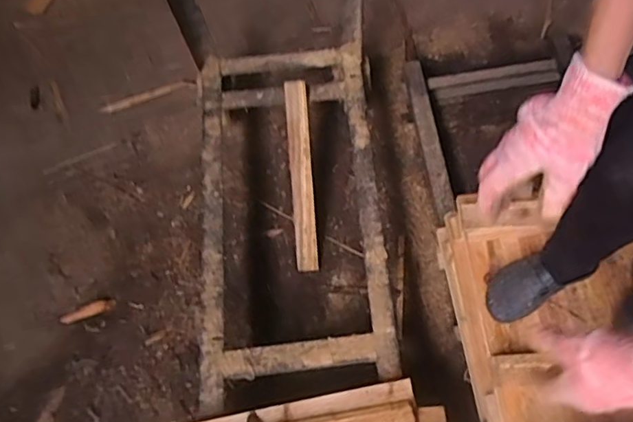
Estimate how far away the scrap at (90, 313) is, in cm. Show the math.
Endpoints: (59, 321), (115, 301)
True size ≈ 14.6 cm
Size in pixels = √((115 − 59)² + (321 − 301)²) = 59 px
Focal length ≈ 530 px
Distance = focal length × true size / size in pixels = 530 × 14.6 / 59 = 131.2 cm
